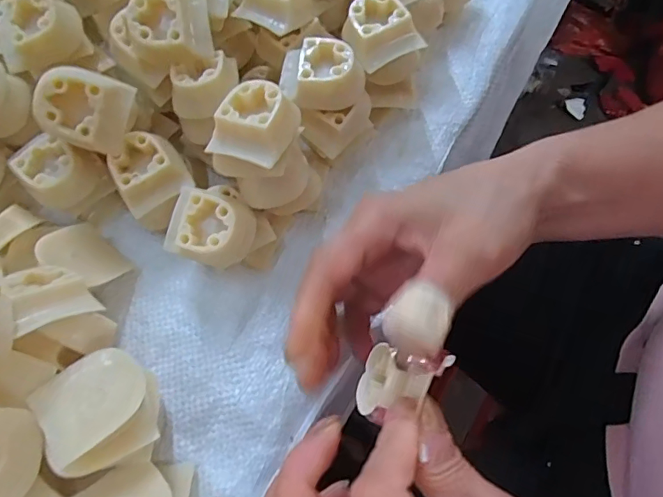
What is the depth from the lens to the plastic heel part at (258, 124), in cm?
24.4
